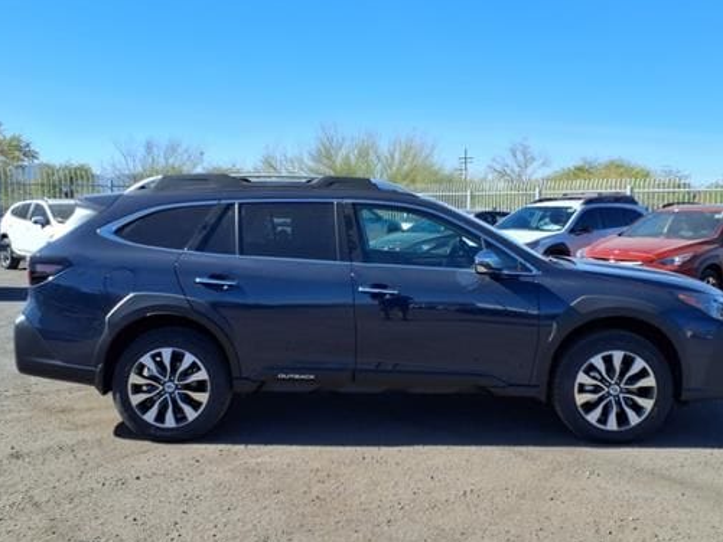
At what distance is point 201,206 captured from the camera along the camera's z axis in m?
5.14

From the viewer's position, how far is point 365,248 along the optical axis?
500cm

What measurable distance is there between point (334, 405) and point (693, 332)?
2.75 meters

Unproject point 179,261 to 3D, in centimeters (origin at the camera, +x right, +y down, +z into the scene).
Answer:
(-125, -6, 499)

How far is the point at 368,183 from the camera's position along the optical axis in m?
5.38

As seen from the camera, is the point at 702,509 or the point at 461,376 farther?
the point at 461,376

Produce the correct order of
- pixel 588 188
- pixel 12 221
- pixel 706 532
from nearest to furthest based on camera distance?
pixel 706 532 → pixel 12 221 → pixel 588 188

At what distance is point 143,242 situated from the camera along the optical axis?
5.09 meters

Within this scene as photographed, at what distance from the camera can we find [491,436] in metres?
5.09

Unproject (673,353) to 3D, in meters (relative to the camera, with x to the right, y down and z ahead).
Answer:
(2.13, 0.57, 4.89)

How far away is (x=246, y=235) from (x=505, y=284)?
1827mm

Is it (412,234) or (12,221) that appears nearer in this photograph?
(412,234)

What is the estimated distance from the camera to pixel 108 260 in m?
5.03

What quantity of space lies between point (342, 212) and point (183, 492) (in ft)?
6.91

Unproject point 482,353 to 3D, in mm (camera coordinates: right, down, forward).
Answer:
(816, 558, 4838)

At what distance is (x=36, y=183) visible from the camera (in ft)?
75.4

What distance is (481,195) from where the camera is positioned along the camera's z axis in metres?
26.7

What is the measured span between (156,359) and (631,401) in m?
3.23

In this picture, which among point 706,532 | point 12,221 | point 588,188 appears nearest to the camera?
point 706,532

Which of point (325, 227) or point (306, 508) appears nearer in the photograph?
point (306, 508)

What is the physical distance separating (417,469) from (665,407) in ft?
5.86

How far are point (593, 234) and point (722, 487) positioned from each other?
9847 mm

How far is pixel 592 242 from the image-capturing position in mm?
13272
